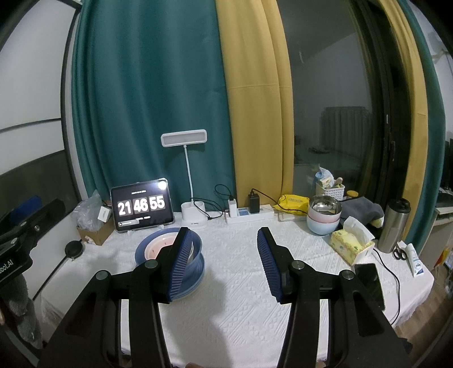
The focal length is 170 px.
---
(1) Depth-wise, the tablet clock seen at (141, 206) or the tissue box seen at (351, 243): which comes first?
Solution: tissue box
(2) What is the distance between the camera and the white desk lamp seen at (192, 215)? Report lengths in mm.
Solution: 654
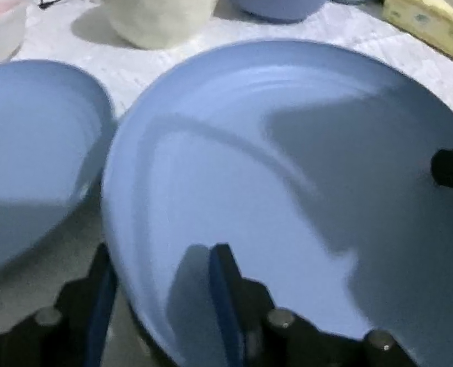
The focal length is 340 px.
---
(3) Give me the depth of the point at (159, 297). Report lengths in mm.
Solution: 113
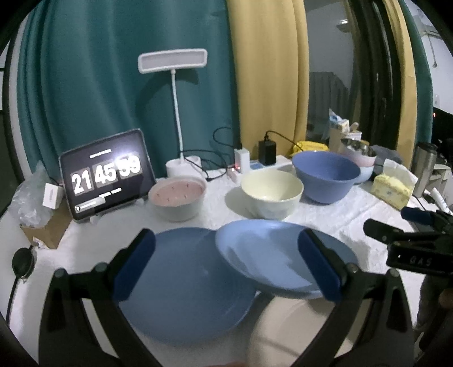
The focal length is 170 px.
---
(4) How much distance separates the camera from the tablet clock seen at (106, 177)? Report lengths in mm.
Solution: 353
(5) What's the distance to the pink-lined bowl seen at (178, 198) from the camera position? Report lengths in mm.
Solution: 391
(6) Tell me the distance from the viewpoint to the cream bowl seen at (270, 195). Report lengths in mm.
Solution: 375
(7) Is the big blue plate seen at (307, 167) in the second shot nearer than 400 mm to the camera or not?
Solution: yep
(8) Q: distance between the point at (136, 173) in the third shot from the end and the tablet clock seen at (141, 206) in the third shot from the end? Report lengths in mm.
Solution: 145
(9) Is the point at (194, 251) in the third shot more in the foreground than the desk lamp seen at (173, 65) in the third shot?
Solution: yep
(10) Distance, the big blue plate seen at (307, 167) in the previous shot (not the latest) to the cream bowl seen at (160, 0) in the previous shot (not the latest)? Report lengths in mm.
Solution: 174
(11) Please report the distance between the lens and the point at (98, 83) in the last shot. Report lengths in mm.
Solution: 310
